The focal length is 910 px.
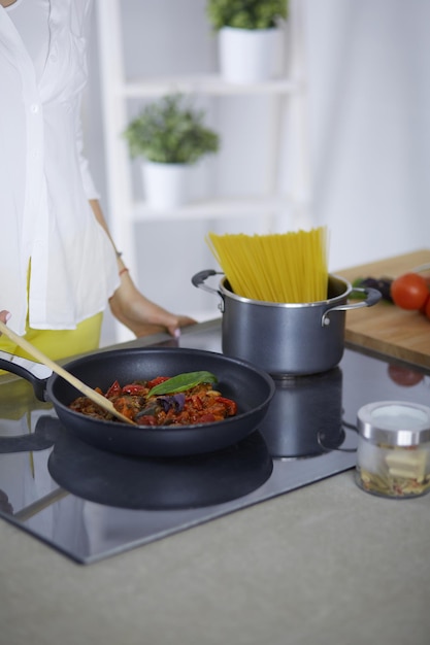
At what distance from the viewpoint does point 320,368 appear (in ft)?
4.60

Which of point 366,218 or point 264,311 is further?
point 366,218

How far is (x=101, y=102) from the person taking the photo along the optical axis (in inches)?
147

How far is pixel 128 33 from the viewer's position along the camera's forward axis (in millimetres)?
3775

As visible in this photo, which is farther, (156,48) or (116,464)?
(156,48)

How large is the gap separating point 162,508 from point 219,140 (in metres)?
2.72

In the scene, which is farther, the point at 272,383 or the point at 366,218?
the point at 366,218

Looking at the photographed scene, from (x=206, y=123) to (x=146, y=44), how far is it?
430mm

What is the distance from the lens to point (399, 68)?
315cm

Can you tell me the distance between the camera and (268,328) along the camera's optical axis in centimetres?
135

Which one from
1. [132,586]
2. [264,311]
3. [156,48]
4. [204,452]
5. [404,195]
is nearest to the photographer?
[132,586]

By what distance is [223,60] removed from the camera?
339 centimetres

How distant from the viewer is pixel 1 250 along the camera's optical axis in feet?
4.97

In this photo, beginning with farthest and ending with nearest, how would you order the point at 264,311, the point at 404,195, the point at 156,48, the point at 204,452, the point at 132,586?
the point at 156,48 > the point at 404,195 > the point at 264,311 > the point at 204,452 > the point at 132,586

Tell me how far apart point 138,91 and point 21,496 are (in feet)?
8.30

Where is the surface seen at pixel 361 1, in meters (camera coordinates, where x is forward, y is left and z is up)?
(3.25, -0.52, 1.15)

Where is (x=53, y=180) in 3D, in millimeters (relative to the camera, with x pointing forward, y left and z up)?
(1564, 279, 245)

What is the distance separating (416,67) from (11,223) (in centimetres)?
201

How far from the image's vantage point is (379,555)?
949 mm

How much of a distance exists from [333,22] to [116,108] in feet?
2.90

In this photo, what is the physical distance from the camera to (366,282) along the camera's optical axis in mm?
1810

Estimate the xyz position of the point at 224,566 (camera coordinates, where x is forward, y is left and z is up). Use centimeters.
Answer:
(92, -1, -25)

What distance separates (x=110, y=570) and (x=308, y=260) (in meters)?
0.68
